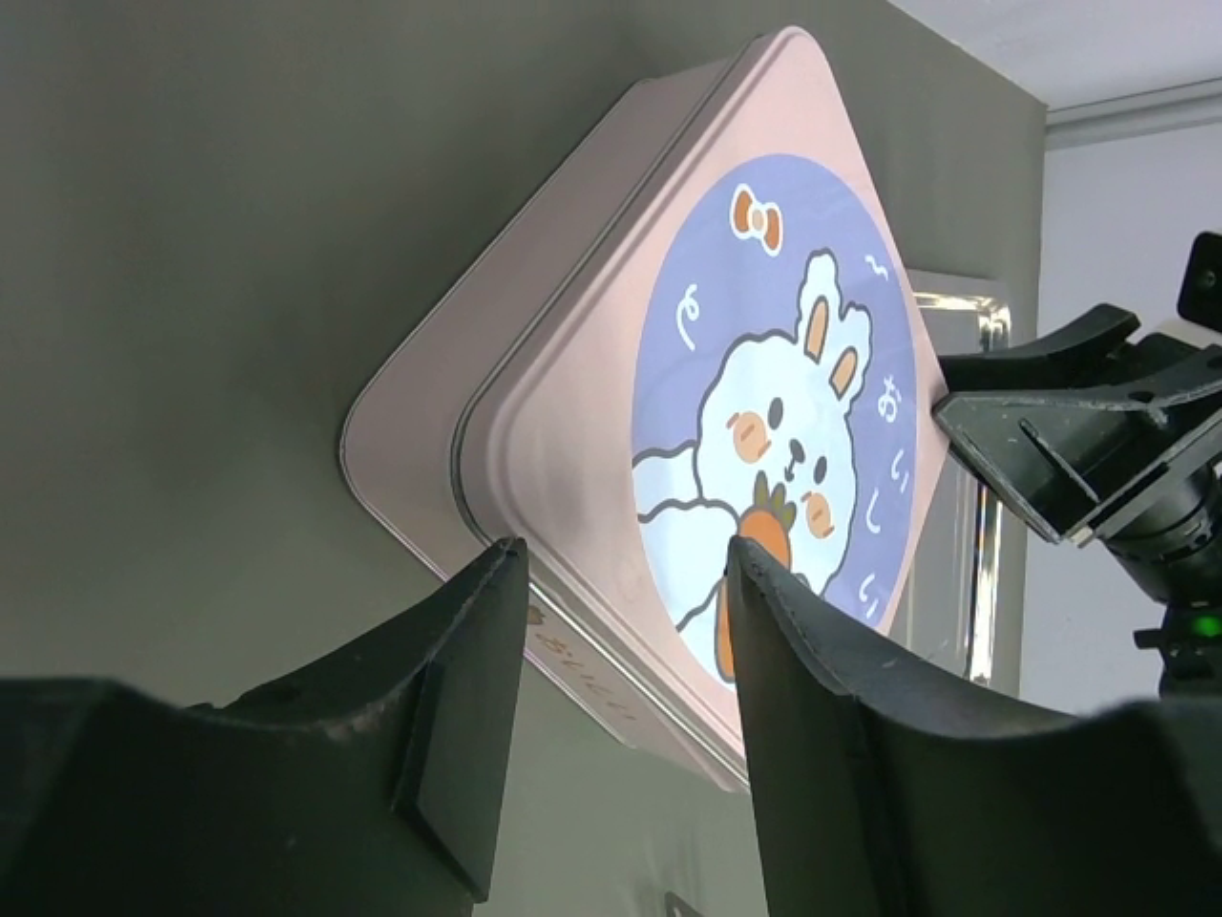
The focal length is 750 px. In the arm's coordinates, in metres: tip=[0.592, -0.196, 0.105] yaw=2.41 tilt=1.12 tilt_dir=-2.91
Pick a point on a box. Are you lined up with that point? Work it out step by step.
Box: pixel (680, 362)
Spot straight below the gripper: (581, 549)
Gap right in the picture ~ 0.032 m
Gap up in the picture ~ 0.041 m
Picture right, in the arm's axes = (cos(yaw), sin(yaw)) = (cos(2.41), sin(2.41)) = (-0.744, 0.668)
Picture up, in the arm's axes = (-sin(yaw), cos(yaw)) = (-0.668, -0.744)
Move = gap right * picture right + gap up * picture up = 0.032 * (-0.744, 0.668) + 0.041 * (-0.668, -0.744) = (-0.051, -0.009) m
Goal = tip + move = (0.592, -0.196) + (-0.051, -0.009) = (0.541, -0.205) m
Distance to move = sqrt((-0.051)**2 + (-0.009)**2) = 0.052 m
Lined up (within 0.02 m)? 0.052 >= 0.02, so no
